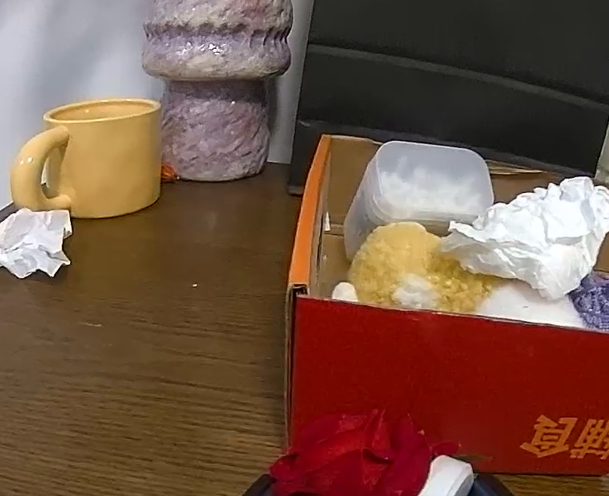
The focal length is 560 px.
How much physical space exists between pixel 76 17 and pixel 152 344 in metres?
0.474

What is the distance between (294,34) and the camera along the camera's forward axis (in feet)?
1.743

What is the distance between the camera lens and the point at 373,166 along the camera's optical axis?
0.291m

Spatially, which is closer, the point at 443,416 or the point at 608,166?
the point at 443,416

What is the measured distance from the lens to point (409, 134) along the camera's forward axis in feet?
1.487

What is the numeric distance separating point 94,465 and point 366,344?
113mm

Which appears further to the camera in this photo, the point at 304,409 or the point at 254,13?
the point at 254,13

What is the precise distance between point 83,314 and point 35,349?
0.037 meters

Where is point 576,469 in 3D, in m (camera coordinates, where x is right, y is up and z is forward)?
(0.107, -0.085, 0.190)

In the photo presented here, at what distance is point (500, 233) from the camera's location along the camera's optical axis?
0.225 meters

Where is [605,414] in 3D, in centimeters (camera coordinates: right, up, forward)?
(10.8, -5.8, 17.5)

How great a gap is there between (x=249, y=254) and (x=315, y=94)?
161mm

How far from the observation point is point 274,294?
1.044 ft

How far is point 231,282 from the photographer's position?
327 mm

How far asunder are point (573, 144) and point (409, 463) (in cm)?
38.6

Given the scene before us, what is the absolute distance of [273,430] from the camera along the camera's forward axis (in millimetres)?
215

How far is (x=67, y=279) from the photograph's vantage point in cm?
32.3

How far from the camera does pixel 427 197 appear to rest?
0.288 m

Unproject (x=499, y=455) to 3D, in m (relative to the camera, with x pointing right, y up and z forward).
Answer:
(0.072, -0.076, 0.188)

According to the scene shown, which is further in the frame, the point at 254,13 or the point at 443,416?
the point at 254,13

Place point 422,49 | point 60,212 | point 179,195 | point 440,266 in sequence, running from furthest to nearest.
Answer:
point 179,195
point 422,49
point 60,212
point 440,266

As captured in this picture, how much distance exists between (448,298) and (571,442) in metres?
0.087

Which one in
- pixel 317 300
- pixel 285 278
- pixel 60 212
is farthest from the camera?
pixel 60 212
